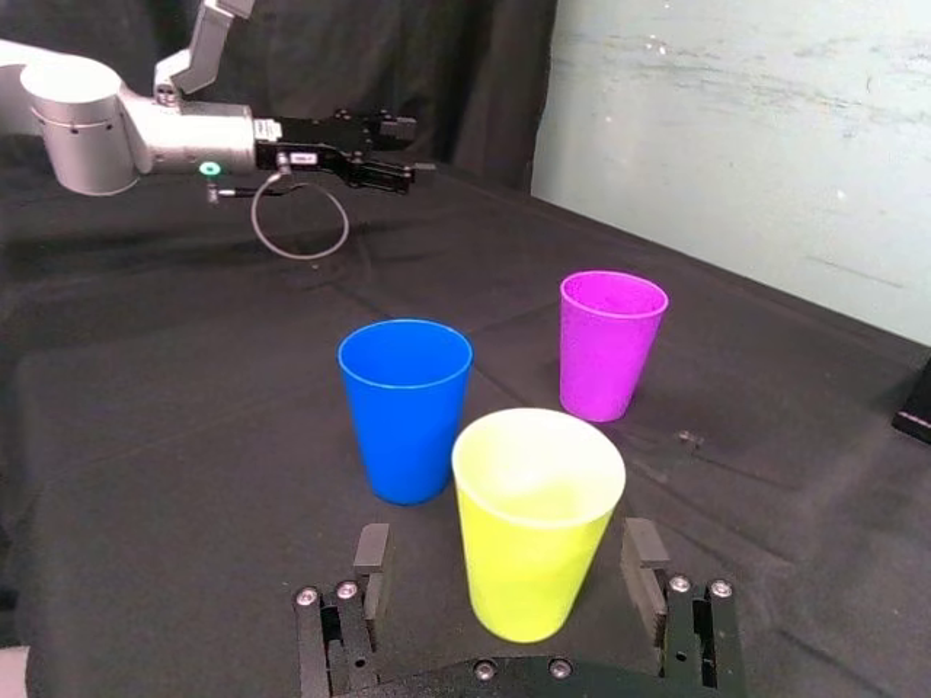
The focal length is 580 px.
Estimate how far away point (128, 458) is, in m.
0.32
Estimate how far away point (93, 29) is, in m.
0.70
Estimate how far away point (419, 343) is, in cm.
30.5
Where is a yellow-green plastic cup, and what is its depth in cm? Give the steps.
Position in the image: (541, 479)
Edges: (531, 409), (560, 629)
Apparent size = √((560 − 531)² + (629 − 409)²) = 222 px
Physical size ≈ 9.2 cm
Distance from the camera = focal length × physical size / apparent size = 580 × 9.2 / 222 = 24.0 cm
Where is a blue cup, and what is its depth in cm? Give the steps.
Position in the image: (405, 367)
Edges: (396, 320), (438, 493)
Apparent size = √((438 − 396)² + (493 − 320)²) = 178 px
Physical size ≈ 9.4 cm
Distance from the camera = focal length × physical size / apparent size = 580 × 9.4 / 178 = 30.6 cm
